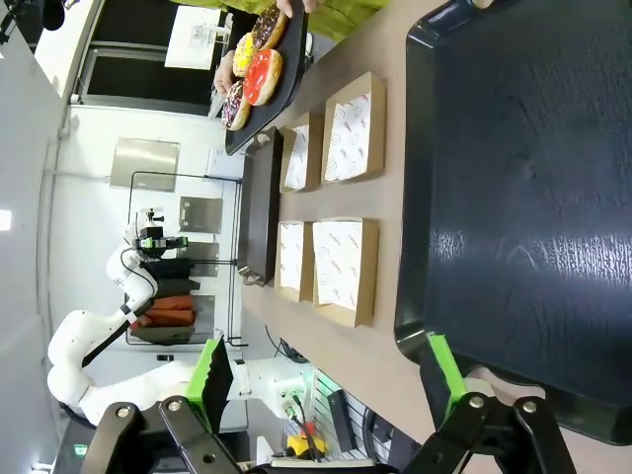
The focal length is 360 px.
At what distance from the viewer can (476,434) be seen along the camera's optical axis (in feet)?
0.26

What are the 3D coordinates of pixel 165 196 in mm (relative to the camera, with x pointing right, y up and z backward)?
(-1622, 527, -3588)

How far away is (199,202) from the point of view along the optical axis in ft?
12.51

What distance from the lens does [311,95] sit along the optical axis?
695 mm

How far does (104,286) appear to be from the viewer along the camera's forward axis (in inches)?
132.27

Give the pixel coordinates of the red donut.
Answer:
(262,78)

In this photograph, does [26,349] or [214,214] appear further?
[214,214]

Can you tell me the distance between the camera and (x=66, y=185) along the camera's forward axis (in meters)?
3.01

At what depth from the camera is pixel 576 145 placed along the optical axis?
0.725ft

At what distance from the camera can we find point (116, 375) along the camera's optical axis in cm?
343.4

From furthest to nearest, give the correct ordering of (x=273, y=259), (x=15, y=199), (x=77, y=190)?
(x=77, y=190) → (x=15, y=199) → (x=273, y=259)

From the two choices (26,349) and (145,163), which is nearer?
(26,349)

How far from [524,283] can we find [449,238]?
0.10 meters

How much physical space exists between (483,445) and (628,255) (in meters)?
0.20

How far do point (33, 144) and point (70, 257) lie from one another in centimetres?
132.3

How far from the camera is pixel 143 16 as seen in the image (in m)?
3.00

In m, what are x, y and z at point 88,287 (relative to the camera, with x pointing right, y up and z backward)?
(-2.435, -0.453, -3.272)

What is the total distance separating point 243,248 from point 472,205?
831 millimetres
